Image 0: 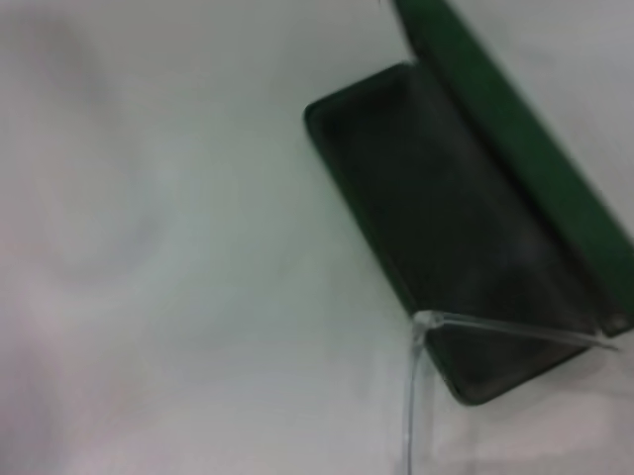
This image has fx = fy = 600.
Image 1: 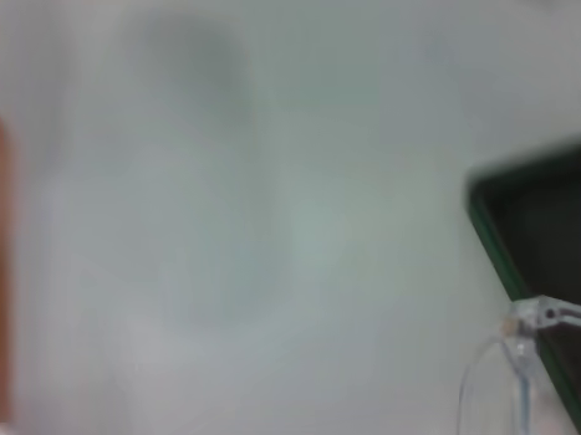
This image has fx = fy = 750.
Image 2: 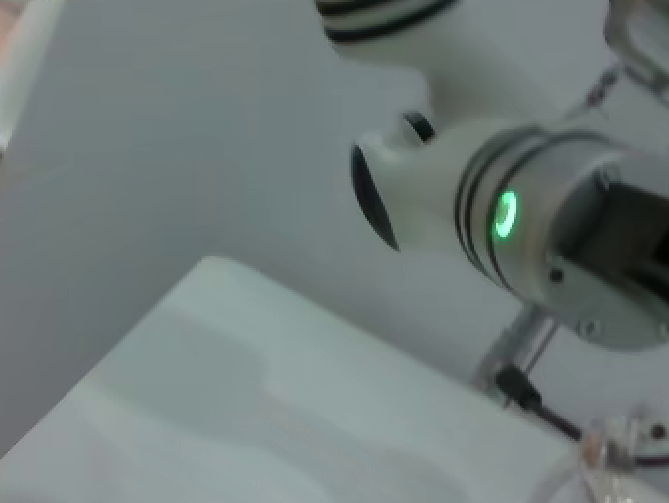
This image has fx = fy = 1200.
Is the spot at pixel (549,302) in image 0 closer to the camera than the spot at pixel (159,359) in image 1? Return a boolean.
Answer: true
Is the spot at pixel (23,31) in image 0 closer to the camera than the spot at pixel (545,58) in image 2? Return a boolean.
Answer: true
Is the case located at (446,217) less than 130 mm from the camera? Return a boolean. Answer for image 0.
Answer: false
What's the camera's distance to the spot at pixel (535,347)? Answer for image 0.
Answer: approximately 273 mm
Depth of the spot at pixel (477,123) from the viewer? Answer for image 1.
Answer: approximately 372 mm
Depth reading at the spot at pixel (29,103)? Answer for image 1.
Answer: approximately 408 mm
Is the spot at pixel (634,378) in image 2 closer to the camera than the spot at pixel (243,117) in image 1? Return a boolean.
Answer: false
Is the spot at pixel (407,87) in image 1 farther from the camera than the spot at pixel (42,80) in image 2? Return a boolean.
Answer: false
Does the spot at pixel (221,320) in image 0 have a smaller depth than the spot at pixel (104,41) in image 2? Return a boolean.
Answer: true
